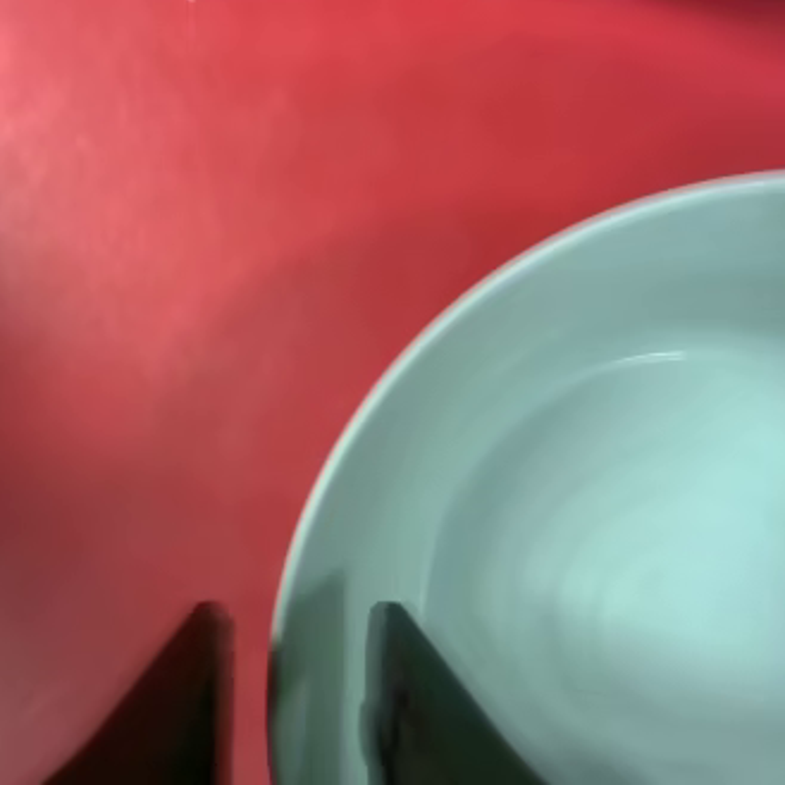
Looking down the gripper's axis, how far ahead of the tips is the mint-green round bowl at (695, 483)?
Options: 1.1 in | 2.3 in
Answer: 1.1 in
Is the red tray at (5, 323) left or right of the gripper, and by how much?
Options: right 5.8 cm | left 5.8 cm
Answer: left 5.8 cm
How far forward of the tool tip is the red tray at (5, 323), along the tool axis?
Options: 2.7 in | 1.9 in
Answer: 2.7 in
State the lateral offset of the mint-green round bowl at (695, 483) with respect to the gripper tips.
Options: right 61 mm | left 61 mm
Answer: right 61 mm
